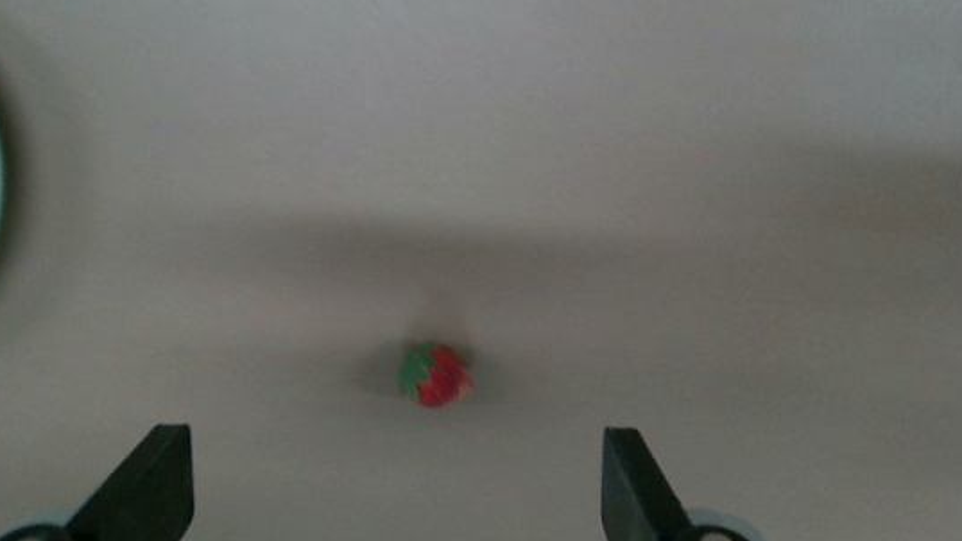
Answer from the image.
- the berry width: 0.034 m
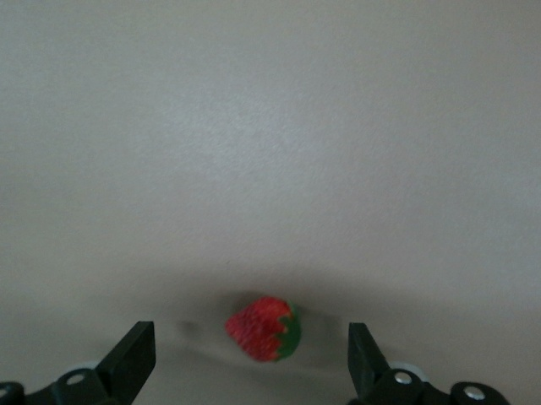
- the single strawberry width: 0.033 m
